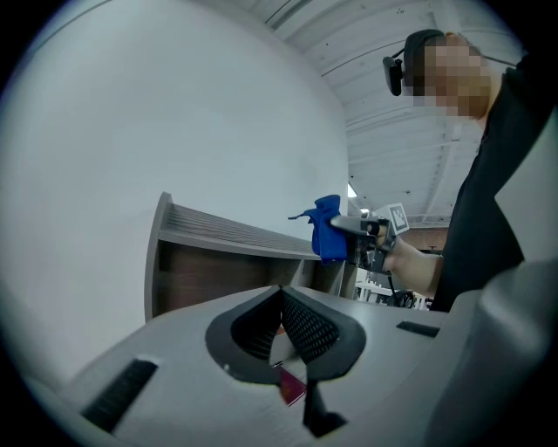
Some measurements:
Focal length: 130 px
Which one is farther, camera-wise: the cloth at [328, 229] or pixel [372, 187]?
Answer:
pixel [372, 187]
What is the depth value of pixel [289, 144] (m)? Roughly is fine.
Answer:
0.51 metres
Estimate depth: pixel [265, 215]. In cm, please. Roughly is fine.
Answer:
42 centimetres
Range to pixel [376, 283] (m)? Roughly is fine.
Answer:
2.02 metres
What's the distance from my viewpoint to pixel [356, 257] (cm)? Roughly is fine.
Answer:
25 centimetres
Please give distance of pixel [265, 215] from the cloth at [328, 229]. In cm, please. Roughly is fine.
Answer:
23 centimetres
